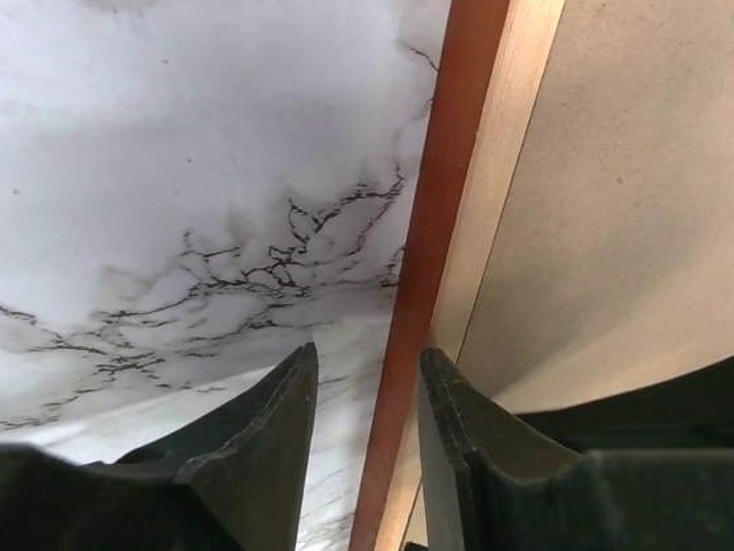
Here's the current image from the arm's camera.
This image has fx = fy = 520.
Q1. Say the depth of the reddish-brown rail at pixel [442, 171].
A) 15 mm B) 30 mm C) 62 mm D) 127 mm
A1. D) 127 mm

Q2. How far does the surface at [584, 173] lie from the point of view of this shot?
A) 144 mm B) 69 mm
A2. A) 144 mm

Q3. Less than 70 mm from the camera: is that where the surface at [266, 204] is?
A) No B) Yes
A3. A) No

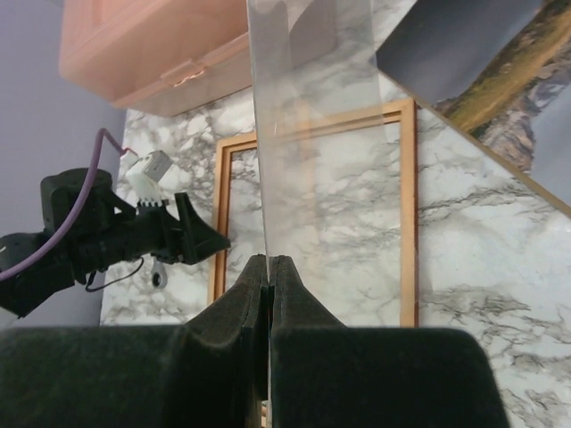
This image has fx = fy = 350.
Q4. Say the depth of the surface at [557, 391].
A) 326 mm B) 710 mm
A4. A) 326 mm

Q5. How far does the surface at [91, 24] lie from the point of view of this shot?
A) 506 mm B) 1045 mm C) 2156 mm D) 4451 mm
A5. A) 506 mm

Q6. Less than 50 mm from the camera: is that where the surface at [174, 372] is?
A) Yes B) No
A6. A) Yes

